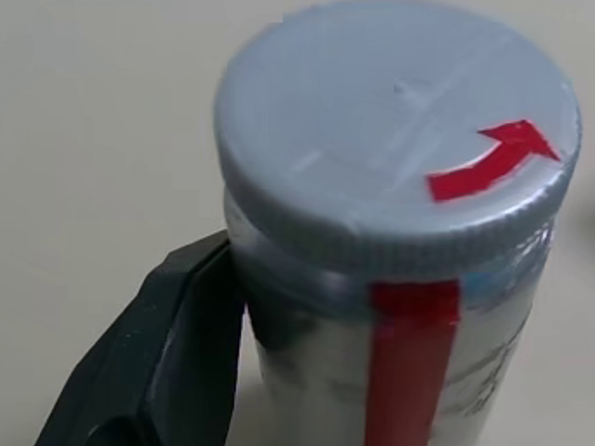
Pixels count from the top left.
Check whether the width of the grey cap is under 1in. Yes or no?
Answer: No.
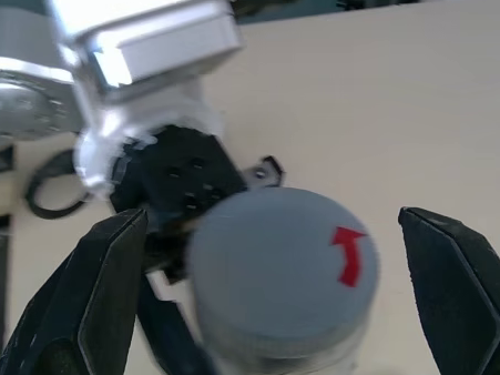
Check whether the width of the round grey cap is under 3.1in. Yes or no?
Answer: Yes.
